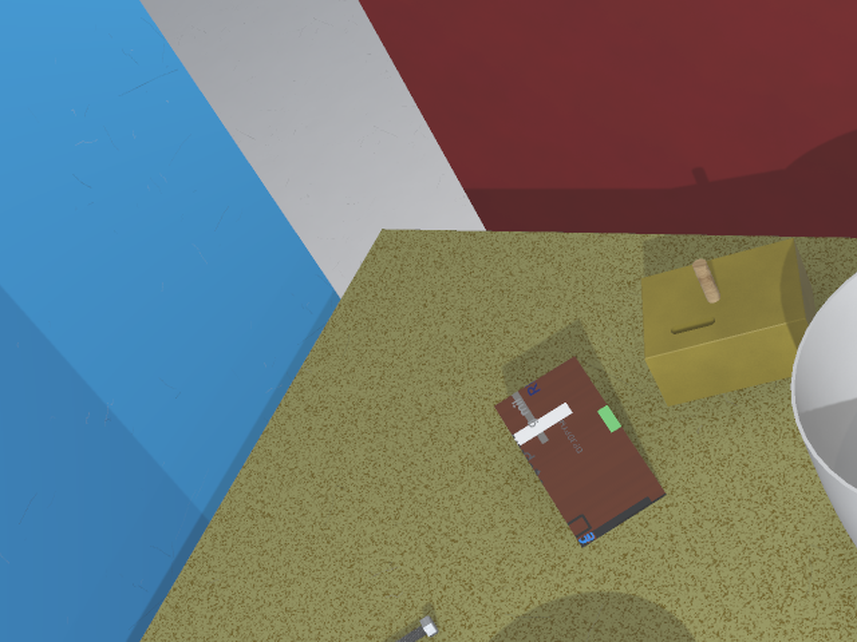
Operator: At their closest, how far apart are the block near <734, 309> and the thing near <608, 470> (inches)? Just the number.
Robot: 1
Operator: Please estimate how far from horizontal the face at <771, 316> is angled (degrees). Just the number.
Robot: 0
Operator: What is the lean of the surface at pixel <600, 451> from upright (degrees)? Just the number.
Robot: 67
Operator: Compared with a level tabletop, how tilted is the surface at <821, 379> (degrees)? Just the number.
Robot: 89
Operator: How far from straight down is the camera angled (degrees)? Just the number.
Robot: 51
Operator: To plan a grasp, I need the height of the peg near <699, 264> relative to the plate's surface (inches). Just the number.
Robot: 1
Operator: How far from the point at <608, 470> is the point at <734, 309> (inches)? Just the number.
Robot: 4
